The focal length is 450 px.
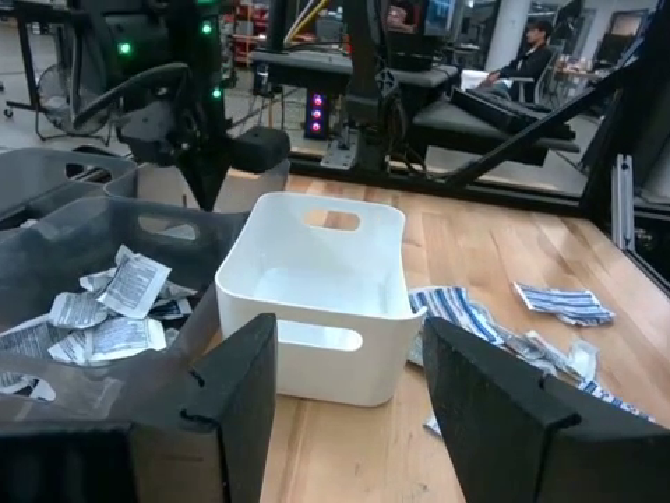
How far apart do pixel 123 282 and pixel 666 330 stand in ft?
1.67

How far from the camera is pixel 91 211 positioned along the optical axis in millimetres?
388

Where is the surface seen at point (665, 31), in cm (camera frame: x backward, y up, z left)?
(-64.8, 30.6, -45.9)

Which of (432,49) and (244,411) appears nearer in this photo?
(244,411)

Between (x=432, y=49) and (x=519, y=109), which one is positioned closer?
(x=519, y=109)

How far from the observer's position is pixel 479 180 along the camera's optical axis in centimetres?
78.6

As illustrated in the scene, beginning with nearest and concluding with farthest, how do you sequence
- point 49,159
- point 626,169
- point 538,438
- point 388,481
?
point 538,438 → point 388,481 → point 49,159 → point 626,169

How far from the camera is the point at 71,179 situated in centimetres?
56.3

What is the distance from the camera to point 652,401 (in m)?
0.37

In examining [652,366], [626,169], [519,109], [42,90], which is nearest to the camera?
[652,366]

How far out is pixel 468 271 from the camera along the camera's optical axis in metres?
0.53

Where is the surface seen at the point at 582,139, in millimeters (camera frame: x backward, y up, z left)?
(-809, 197, -433)

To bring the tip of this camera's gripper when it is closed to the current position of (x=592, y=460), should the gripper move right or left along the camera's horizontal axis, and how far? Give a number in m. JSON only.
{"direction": "right", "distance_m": 0.025}

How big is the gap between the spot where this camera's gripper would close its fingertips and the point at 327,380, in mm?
211

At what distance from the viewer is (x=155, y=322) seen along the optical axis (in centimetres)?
30.7

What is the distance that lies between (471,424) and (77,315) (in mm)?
299

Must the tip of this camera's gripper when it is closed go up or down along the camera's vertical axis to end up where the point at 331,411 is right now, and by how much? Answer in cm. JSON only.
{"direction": "down", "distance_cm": 9.1}

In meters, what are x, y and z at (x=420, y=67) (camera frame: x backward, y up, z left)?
(-1.300, 0.523, -0.242)

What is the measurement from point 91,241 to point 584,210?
0.71 metres

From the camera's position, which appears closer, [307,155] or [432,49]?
[307,155]

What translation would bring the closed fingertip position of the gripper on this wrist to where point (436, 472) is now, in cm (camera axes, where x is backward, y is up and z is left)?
(-16.9, -11.6, -5.7)

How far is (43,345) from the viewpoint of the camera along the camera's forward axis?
28.2 cm

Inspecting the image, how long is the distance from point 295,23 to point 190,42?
949 mm

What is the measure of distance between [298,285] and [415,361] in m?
0.14

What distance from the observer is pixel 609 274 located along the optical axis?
558mm

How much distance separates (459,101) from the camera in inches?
48.40

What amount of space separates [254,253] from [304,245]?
70 millimetres
